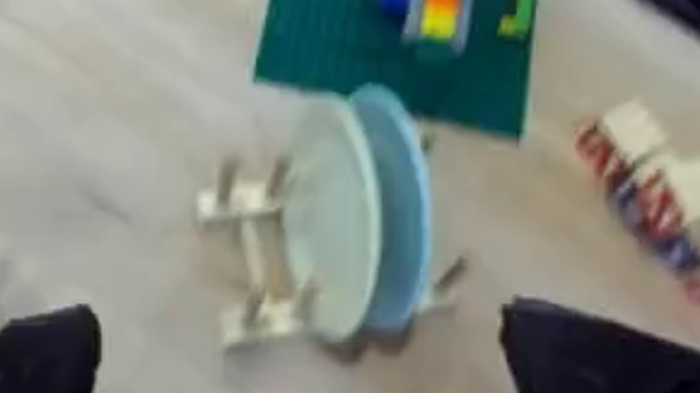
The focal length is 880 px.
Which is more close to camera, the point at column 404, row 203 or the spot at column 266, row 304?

That's the point at column 404, row 203.

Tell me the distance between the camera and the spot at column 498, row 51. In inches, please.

21.5 inches, roughly.

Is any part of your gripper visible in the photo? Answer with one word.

Yes

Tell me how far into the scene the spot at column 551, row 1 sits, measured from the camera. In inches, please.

It's about 22.6 inches away.

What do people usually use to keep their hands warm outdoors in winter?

Gloves or mittens

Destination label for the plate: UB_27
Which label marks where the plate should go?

The plate should go to the place labelled UB_27.

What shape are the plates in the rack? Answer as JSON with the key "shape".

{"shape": "round"}

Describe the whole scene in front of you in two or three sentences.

Two plates, one pale and one blue, stand upright in a light-coloured rack with pegs on a pale wood-like surface. Behind them is a dark green board with some colourful pieces on it, and to the right are some red, white and blue items. The dark tips of your gripper show at the lower left and lower right, and the picture is blurry.

